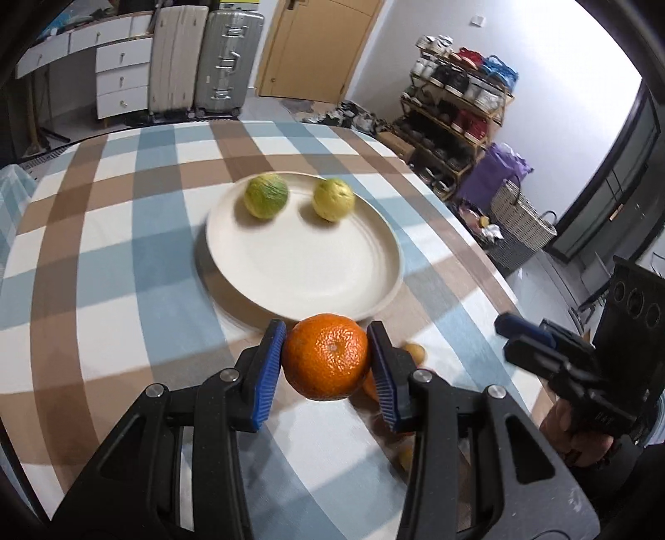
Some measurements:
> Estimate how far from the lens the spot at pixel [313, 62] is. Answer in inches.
around 71.4 inches
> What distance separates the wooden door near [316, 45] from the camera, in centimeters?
around 167.1 centimeters
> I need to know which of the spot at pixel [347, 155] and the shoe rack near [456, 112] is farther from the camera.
the shoe rack near [456, 112]
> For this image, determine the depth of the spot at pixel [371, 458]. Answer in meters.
around 0.151 meters
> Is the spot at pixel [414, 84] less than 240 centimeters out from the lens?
yes
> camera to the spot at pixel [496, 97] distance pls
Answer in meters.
around 0.991 meters
